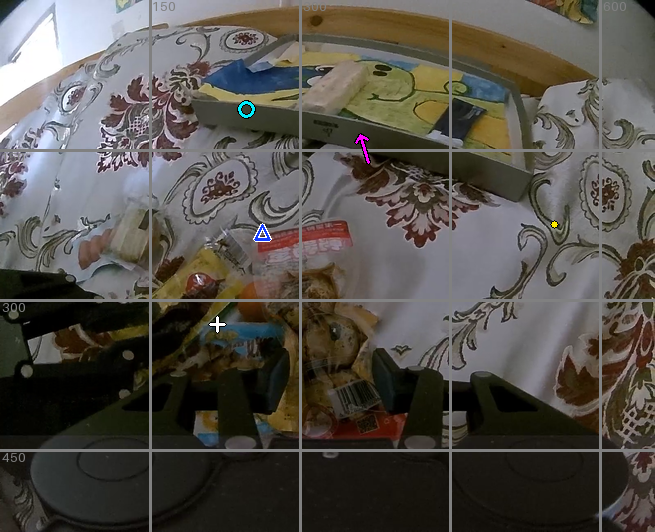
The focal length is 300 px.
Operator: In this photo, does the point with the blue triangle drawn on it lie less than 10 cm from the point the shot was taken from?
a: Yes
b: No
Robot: b
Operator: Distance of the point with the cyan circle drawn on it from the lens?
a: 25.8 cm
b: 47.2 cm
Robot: a
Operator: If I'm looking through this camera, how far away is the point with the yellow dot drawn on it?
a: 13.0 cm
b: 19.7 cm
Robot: b
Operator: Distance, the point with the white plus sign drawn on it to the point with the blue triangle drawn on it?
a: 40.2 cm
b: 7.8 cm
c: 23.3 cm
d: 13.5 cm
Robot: b
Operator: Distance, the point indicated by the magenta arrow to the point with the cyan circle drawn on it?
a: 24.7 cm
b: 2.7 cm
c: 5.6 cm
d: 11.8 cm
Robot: d
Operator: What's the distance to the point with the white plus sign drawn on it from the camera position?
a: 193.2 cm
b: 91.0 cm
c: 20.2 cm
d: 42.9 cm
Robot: c
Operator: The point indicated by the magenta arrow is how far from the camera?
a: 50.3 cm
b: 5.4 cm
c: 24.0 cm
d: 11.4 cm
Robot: c
